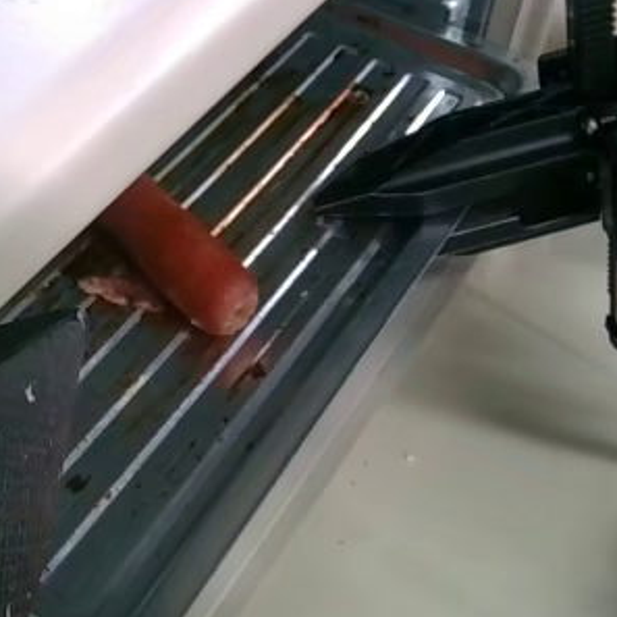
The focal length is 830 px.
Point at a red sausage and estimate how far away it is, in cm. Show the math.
Pixel: (175, 256)
Edges: (153, 290), (210, 233)
Span in the image = √((210 - 153)² + (290 - 233)²) = 81 px
True span ≈ 2.1 cm
Distance from the camera = focal length × true span / span in the image = 830 × 2.1 / 81 = 21.5 cm
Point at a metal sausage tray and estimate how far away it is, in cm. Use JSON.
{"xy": [229, 460], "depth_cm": 18.5}
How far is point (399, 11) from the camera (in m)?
0.274
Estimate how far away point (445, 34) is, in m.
0.273
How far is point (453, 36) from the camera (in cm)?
27.3
